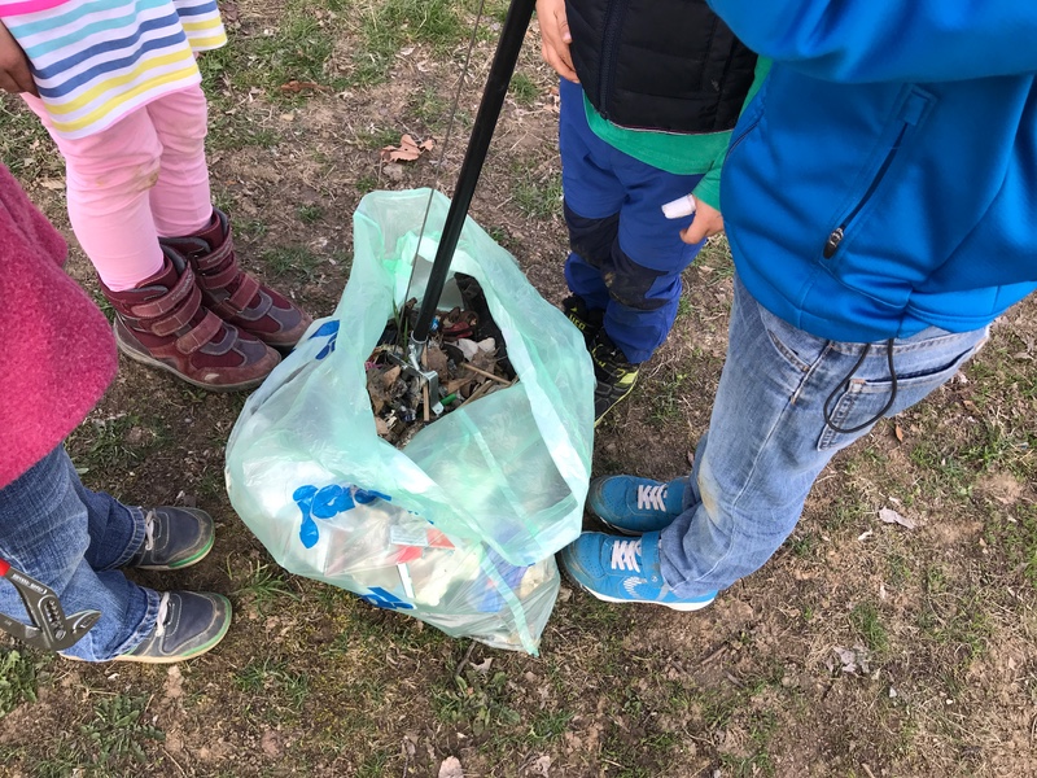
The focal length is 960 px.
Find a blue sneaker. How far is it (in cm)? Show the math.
Pixel: (624, 571)
Edge pixels: (563, 549), (710, 602)
Size in pixels = sqrt((710 - 563)^2 + (602 - 549)^2) = 156 px
True size: about 19.5 cm
Distance = focal length * true size / size in pixels = 960 * 19.5 / 156 = 120.0 cm
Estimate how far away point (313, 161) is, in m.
1.56
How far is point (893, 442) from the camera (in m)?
1.41
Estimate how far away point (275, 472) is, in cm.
102.0
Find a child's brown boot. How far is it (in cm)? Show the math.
Pixel: (186, 332)
Edge pixels: (101, 284), (262, 380)
Size in pixels = sqrt((262 - 101)^2 + (380 - 284)^2) = 187 px
True size: about 24.5 cm
Distance = focal length * true size / size in pixels = 960 * 24.5 / 187 = 125.8 cm
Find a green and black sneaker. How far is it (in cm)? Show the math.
Pixel: (609, 375)
Edge pixels: (595, 425), (604, 331)
Size in pixels = sqrt((604 - 595)^2 + (425 - 331)^2) = 94 px
True size: about 13.1 cm
Distance = focal length * true size / size in pixels = 960 * 13.1 / 94 = 133.8 cm
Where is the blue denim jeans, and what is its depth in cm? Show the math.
Pixel: (787, 435)
Edge pixels: (663, 575), (930, 328)
Size in pixels = sqrt((930 - 663)^2 + (575 - 328)^2) = 364 px
True size: about 33.5 cm
Distance = focal length * true size / size in pixels = 960 * 33.5 / 364 = 88.4 cm
